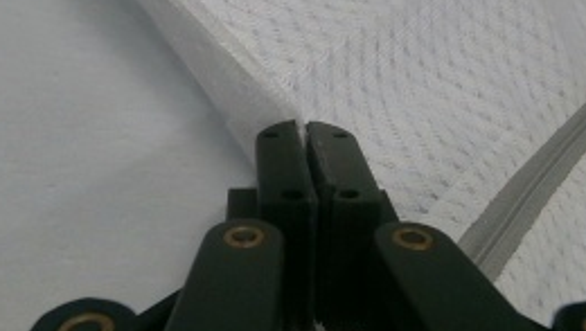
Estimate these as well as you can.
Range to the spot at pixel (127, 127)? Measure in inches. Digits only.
4.4
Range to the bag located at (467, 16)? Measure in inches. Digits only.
6.6
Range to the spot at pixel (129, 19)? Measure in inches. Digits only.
4.8
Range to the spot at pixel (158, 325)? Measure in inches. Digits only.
2.6
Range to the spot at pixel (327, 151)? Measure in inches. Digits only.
3.9
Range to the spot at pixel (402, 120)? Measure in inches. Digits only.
5.7
